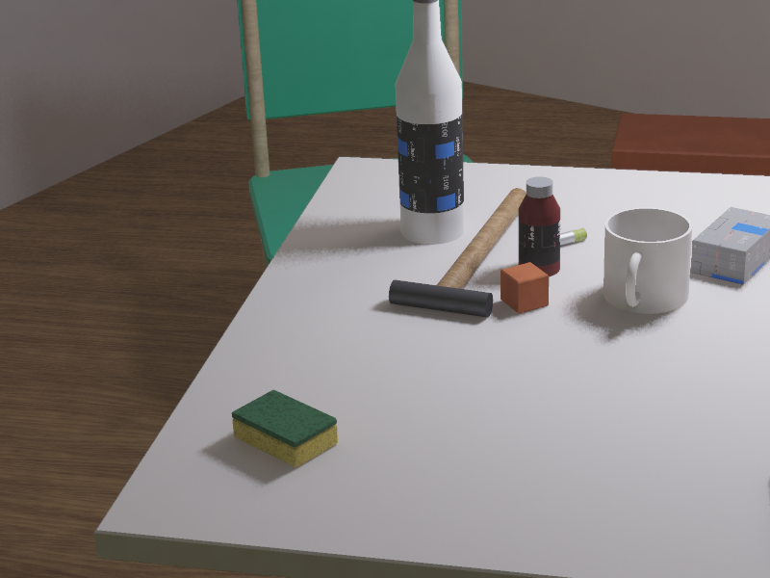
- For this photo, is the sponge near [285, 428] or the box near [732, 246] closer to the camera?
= sponge
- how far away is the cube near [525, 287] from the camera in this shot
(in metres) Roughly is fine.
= 1.7
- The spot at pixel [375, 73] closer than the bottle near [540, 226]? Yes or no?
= no
